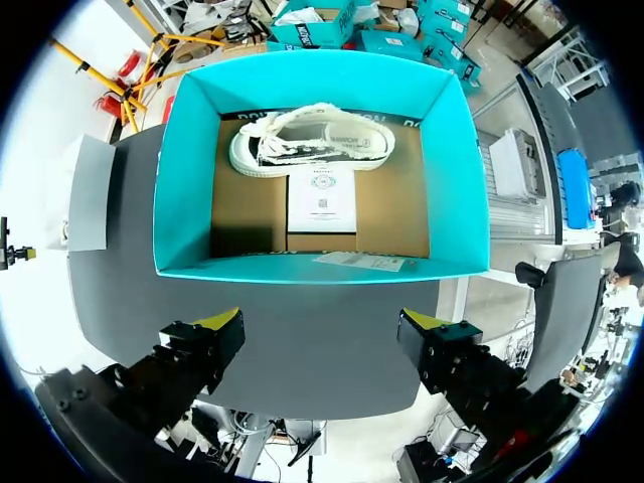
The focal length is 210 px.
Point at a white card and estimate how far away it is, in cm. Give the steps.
Position in the image: (322, 196)
Endpoints: (288, 200), (356, 201)
Apparent size = √((356 - 288)² + (201 - 200)²) = 68 px
Physical size ≈ 11.3 cm
Distance = focal length × physical size / apparent size = 210 × 11.3 / 68 = 34.9 cm
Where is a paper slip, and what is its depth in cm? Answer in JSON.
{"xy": [362, 261], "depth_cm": 26.2}
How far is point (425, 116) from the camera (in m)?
0.304
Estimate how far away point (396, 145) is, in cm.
34.2
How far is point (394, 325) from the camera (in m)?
0.355
